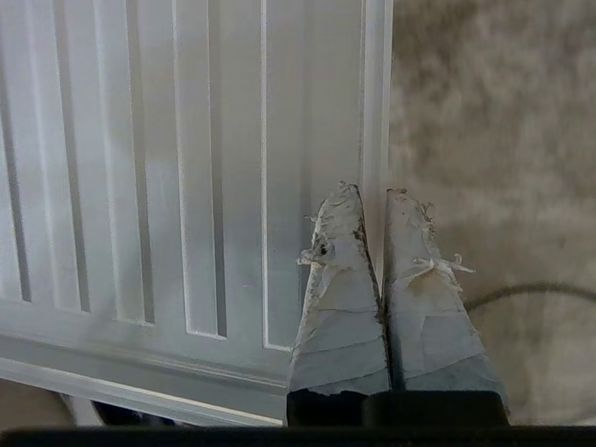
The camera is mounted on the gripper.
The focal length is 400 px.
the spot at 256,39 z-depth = 17 centimeters
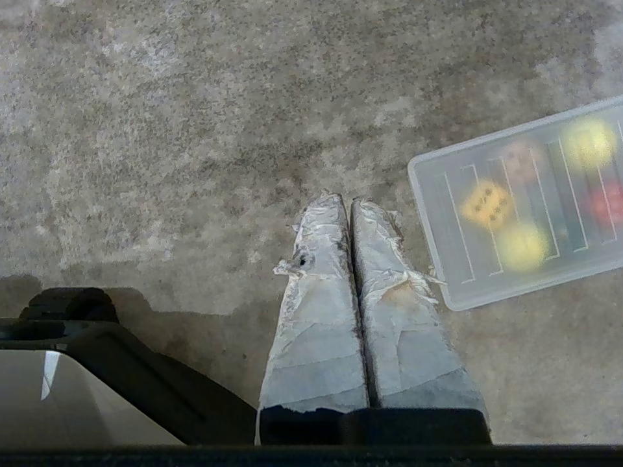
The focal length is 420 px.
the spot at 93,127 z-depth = 57 centimeters
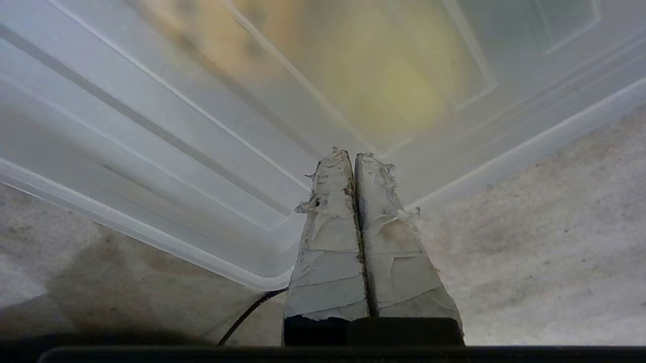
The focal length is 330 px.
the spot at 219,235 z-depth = 29 centimeters
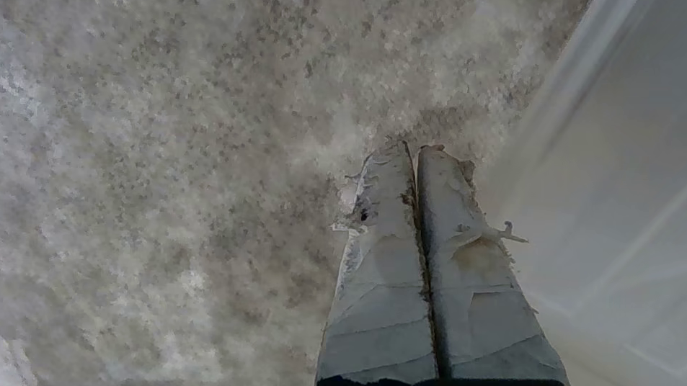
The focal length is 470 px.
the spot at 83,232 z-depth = 39 centimeters
